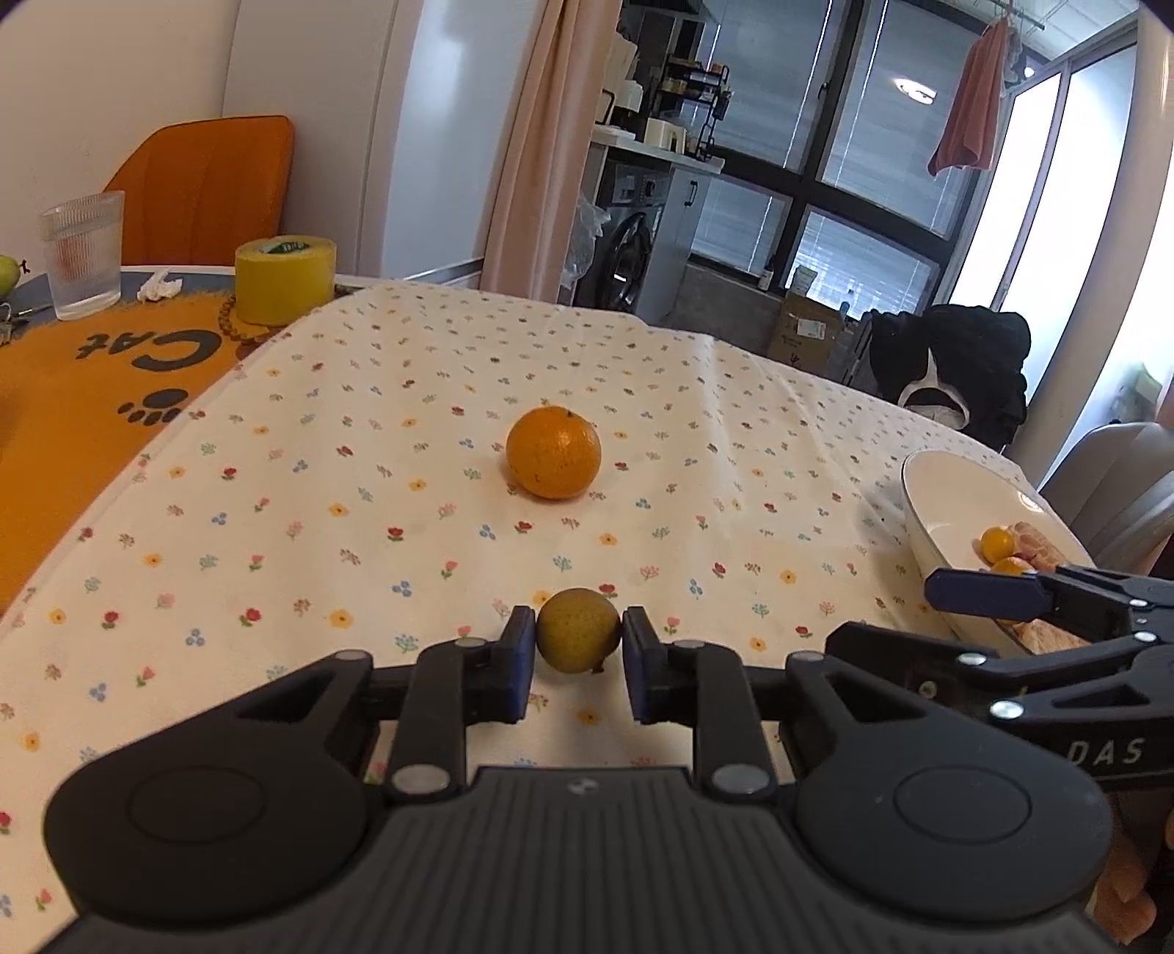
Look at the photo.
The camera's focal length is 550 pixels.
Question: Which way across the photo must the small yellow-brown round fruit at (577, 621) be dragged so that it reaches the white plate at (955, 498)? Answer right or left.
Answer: right

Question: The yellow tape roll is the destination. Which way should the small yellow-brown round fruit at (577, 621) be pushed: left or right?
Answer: left

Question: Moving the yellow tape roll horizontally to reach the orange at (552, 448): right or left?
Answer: right

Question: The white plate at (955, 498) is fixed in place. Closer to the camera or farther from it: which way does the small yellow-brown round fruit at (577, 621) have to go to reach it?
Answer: farther

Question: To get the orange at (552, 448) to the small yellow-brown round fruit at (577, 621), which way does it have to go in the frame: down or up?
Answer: down

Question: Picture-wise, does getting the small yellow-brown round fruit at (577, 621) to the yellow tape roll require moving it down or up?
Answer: up

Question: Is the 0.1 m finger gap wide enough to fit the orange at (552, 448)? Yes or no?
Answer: yes

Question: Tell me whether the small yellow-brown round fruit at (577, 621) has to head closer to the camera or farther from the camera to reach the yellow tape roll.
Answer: farther

